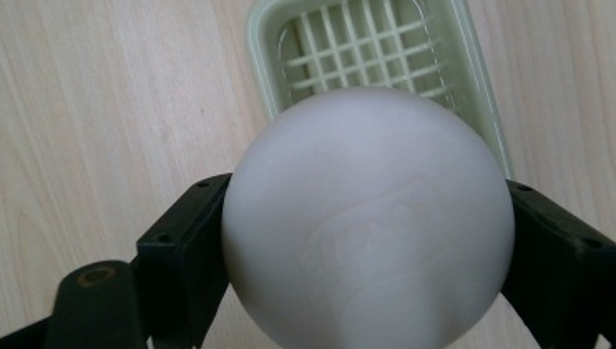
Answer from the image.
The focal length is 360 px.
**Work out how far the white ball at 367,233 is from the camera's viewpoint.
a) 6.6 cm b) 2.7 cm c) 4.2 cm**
a) 6.6 cm

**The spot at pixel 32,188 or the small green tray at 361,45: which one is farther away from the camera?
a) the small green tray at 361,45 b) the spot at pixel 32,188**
b) the spot at pixel 32,188

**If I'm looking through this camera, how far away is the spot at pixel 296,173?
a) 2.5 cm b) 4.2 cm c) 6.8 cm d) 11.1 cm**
c) 6.8 cm

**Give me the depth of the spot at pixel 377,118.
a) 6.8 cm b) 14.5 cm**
a) 6.8 cm

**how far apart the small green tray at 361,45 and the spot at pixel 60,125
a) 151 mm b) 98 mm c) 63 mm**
a) 151 mm

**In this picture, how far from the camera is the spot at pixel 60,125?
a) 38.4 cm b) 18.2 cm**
b) 18.2 cm

